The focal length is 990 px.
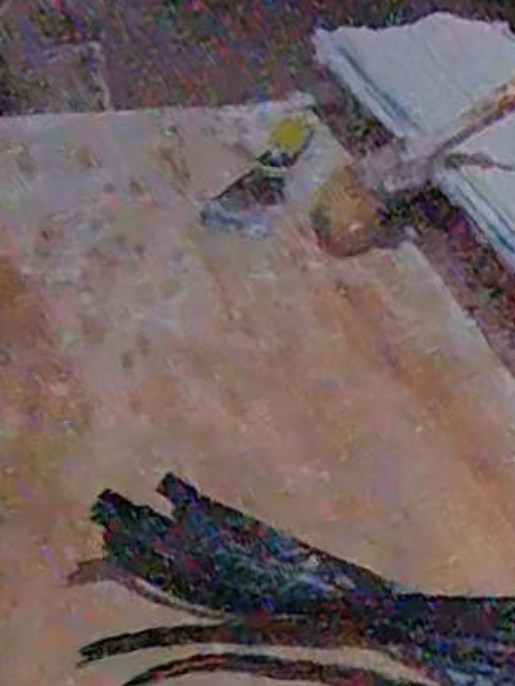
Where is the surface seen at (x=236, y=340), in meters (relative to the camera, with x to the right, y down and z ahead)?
(-0.014, -0.001, 0.655)

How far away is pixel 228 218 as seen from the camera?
0.766 metres

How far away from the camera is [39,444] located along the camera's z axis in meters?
0.570

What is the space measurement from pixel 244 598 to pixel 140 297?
266mm

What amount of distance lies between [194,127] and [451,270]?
0.281 metres

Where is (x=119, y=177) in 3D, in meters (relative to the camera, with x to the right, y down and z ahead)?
(-0.115, -0.138, 0.850)

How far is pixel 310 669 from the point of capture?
1.522 feet

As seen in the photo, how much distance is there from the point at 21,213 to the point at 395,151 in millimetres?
287

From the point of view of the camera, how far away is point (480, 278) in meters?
0.708

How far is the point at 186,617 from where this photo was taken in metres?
0.482

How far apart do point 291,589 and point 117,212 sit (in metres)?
0.361

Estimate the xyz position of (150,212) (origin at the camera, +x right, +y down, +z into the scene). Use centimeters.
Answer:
(-8.1, -9.8, 76.2)

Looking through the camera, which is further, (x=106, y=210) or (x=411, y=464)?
(x=106, y=210)

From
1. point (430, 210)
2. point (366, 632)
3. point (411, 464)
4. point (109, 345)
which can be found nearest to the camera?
point (366, 632)

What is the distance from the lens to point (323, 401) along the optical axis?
1.987 ft

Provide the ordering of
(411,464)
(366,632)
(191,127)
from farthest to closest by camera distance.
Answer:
(191,127) > (411,464) > (366,632)

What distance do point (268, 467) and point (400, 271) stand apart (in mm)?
233

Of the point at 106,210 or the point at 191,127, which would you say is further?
the point at 191,127

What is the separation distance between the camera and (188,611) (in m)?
0.484

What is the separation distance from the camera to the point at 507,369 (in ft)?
2.079

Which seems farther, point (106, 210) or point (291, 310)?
point (106, 210)

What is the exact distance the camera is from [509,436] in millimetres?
592

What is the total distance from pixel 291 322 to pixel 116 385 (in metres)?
0.130
